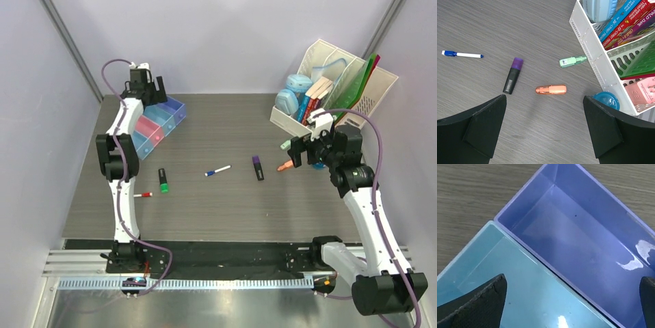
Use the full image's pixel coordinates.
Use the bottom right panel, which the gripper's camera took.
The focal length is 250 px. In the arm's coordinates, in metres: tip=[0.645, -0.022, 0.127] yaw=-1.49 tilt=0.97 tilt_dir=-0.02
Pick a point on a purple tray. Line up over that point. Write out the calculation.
Purple tray: pixel (587, 229)
Going straight down, the gripper lands at: (567, 277)
Offset right in the picture ≈ 0.026 m
Offset up in the picture ≈ 0.048 m
Picture right, in the arm's axes = (cos(yaw), sin(yaw)) = (cos(-1.49), sin(-1.49)) = (0.081, -0.997)
Picture up, in the arm's axes = (-sin(yaw), cos(yaw)) = (0.997, 0.081)
Move = offset right × picture right + offset up × picture up = 0.026 × (0.081, -0.997) + 0.048 × (0.997, 0.081) = (0.050, -0.022) m
Goal = tip + move = (0.645, -0.022) + (0.050, -0.022) = (0.695, -0.044) m
Length of the move = √(0.050² + (-0.022)²) = 0.055 m
Lined up to begin with (within 0.02 m)? 0.055 ≥ 0.02, so no
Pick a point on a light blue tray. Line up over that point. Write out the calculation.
Light blue tray: pixel (536, 311)
Going straight down, the gripper lands at: (567, 277)
Offset right in the picture ≈ -0.025 m
Offset up in the picture ≈ -0.035 m
Picture right, in the arm's axes = (cos(yaw), sin(yaw)) = (cos(-1.49), sin(-1.49)) = (0.081, -0.997)
Picture up, in the arm's axes = (-sin(yaw), cos(yaw)) = (0.997, 0.081)
Move = offset right × picture right + offset up × picture up = -0.025 × (0.081, -0.997) + (-0.035) × (0.997, 0.081) = (-0.037, 0.022) m
Goal = tip + move = (0.645, -0.022) + (-0.037, 0.022) = (0.608, 0.000) m
Length of the move = √((-0.037)² + 0.022²) = 0.043 m
Lined up to begin with (within 0.02 m)? 0.043 ≥ 0.02, so no
